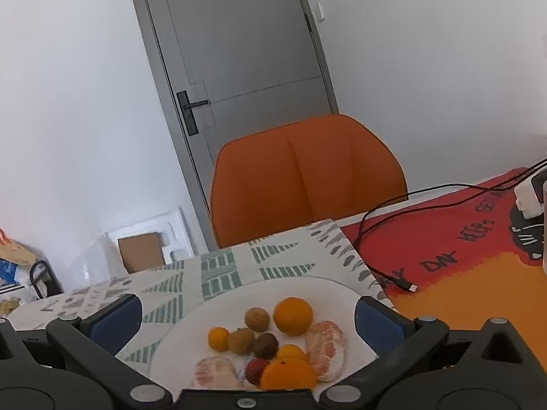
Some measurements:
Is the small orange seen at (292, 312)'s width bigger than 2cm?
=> yes
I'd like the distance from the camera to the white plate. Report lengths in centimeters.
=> approx. 31.1cm
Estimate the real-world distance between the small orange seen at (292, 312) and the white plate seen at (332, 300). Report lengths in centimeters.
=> approx. 4.1cm
